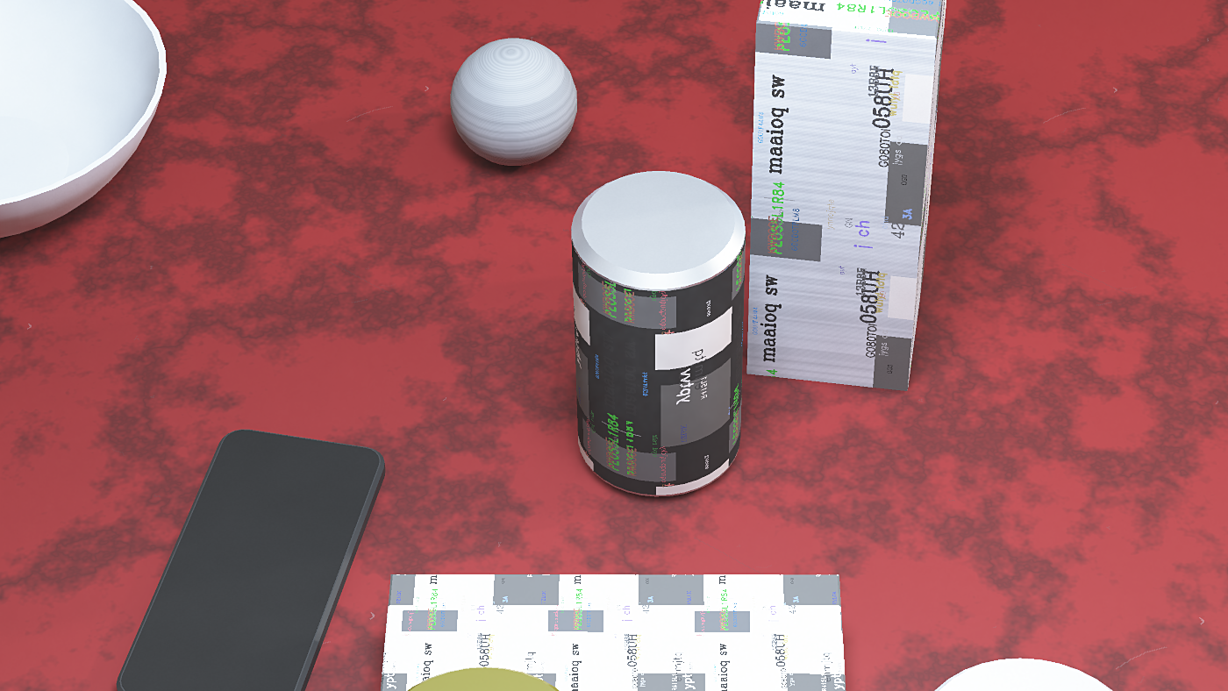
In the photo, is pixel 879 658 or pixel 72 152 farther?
pixel 72 152

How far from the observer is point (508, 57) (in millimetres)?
1263

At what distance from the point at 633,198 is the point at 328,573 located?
187 millimetres

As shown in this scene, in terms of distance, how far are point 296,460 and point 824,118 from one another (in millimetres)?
254

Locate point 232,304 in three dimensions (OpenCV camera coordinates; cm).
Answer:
(-16.4, -1.8, 123.6)

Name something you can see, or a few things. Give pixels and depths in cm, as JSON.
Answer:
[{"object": "ball", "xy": [513, 102], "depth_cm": 125.7}, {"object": "box", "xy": [841, 186], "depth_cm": 111.9}]

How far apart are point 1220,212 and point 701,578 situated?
0.338 m

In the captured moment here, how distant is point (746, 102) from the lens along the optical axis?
1.327 m

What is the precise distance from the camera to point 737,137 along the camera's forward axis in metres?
1.310

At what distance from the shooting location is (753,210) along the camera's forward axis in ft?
3.726

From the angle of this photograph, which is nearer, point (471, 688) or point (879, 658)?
point (471, 688)

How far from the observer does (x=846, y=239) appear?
1139 mm

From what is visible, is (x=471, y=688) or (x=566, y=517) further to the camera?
(x=566, y=517)

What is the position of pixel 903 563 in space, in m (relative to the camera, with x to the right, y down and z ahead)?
(0.113, 0.085, 1.126)

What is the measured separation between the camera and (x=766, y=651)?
3.442 ft

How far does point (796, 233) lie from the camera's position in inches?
44.91

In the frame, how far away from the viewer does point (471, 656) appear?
3.443 ft
